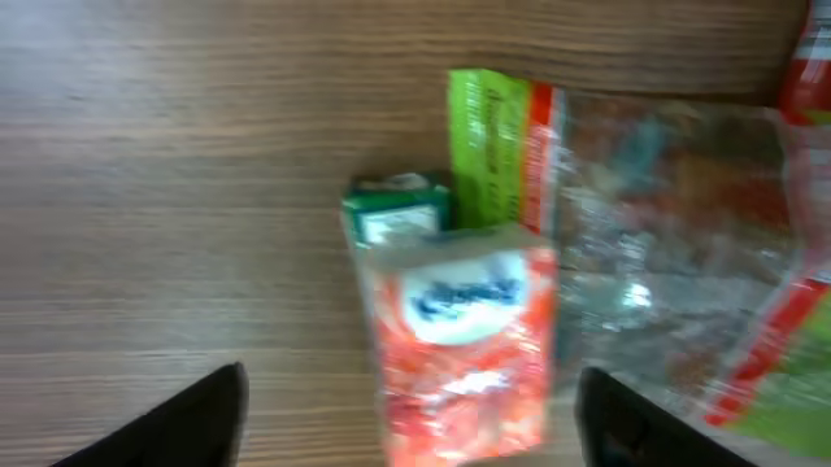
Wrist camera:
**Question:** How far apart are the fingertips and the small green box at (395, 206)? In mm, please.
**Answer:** 56 millimeters

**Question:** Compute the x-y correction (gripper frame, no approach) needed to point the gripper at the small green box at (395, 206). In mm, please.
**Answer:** 5 millimeters left, then 24 millimeters up

